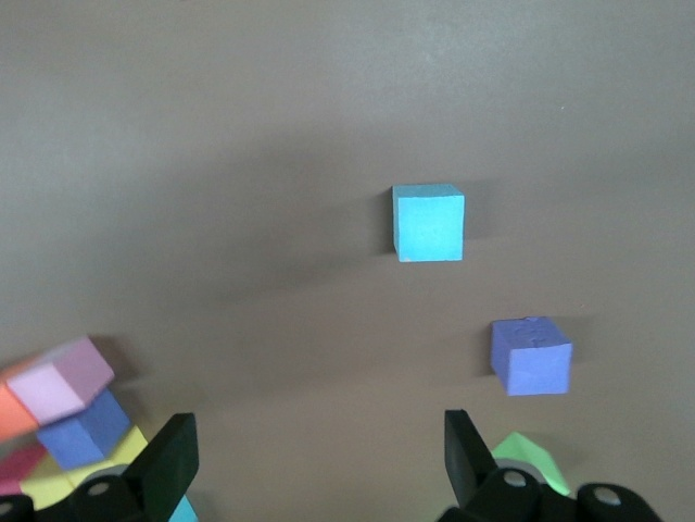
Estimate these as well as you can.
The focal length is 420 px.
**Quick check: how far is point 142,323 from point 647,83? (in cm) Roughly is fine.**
57 centimeters

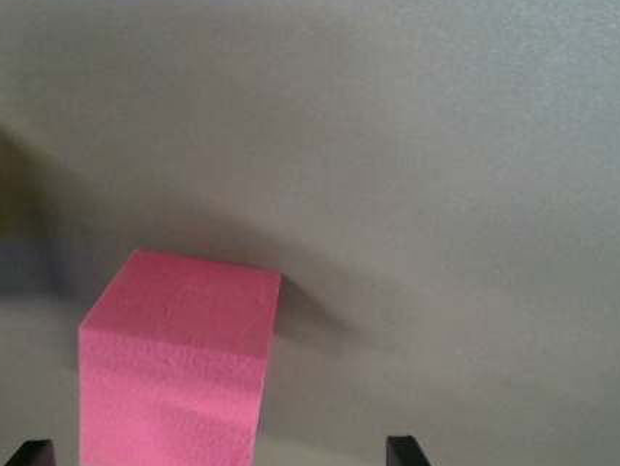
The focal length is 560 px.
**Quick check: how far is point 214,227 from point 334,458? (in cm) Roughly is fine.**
12 centimeters

